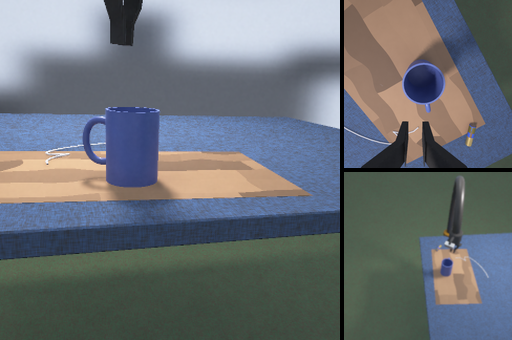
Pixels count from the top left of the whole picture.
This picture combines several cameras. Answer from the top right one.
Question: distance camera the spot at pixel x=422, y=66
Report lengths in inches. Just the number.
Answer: 11.0

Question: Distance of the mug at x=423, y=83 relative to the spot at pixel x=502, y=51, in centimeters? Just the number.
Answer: 115.7

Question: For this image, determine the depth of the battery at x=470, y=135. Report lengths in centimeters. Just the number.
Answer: 33.3

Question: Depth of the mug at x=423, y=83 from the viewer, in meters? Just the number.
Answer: 0.292

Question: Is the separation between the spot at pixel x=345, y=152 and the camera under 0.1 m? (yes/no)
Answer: no

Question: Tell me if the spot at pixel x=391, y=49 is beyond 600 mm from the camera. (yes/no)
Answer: no

